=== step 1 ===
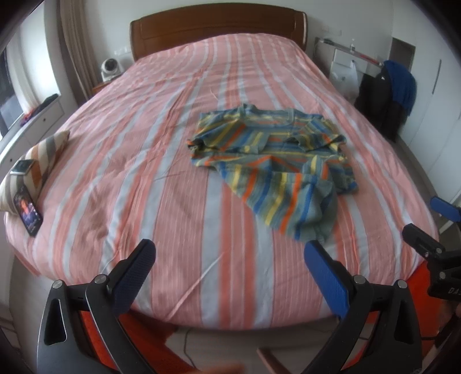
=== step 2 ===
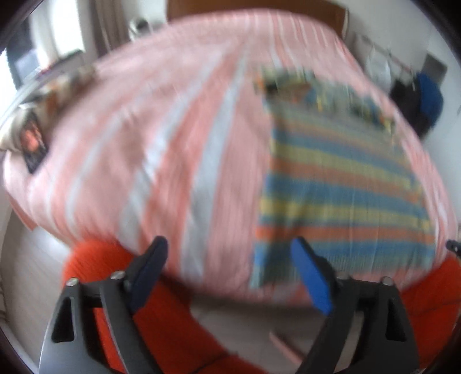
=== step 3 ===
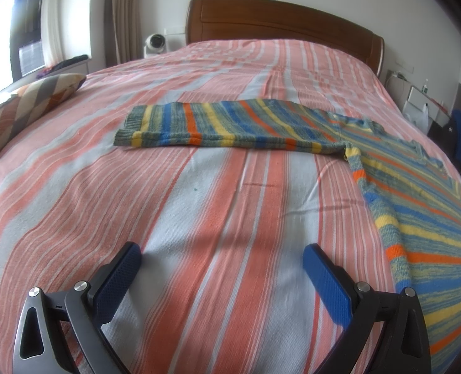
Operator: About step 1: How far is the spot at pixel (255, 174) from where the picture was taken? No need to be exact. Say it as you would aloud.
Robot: twenty-eight centimetres
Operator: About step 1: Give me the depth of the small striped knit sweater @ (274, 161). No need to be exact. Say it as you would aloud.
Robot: thirty-two centimetres
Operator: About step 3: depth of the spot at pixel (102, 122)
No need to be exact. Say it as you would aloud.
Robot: nineteen centimetres
